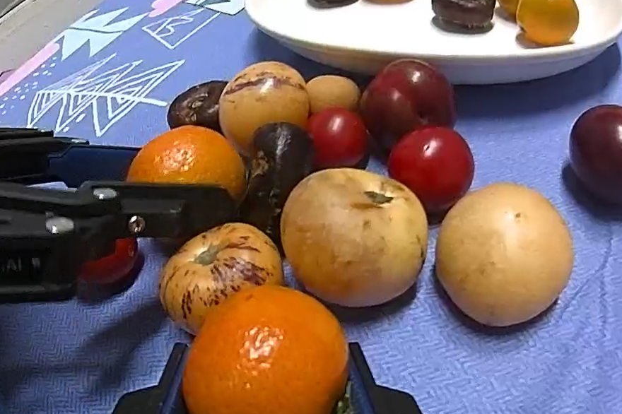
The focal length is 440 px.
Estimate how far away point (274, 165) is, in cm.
14.3
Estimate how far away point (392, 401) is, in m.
0.087
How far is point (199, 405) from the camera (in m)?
0.096
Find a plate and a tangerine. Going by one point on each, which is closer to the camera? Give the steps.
Plate: pixel (363, 30), depth: about 24.5 cm
Tangerine: pixel (269, 355), depth: about 9.3 cm
Compare the depths: 9.3 < 24.5
Closer: tangerine
